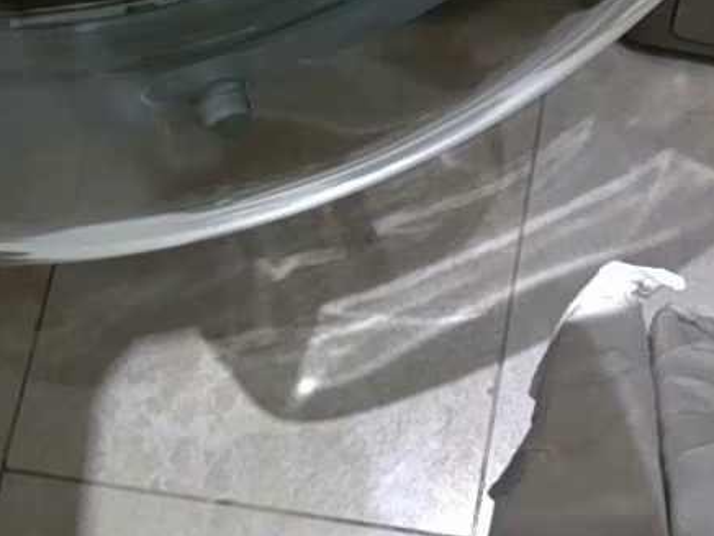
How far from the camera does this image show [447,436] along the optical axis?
757mm

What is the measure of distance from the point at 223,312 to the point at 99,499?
0.158 metres

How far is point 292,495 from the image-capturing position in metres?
0.762

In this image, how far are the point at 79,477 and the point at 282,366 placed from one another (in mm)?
162

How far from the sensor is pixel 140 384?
803 mm

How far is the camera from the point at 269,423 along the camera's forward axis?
78.0cm

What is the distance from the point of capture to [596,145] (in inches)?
31.64

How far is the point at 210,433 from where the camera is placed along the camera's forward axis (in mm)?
785

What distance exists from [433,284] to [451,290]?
14 mm

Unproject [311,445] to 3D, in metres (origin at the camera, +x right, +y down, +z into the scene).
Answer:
(-0.031, 0.125, 0.770)

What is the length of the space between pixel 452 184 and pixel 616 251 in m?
0.132

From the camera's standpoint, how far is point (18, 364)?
82.0 centimetres

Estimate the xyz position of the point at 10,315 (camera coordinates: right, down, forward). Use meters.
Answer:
(-0.246, 0.036, 0.832)

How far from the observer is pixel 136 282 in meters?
0.823

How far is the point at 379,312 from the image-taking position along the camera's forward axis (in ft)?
2.596

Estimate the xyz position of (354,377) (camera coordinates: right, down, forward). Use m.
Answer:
(0.000, 0.078, 0.780)
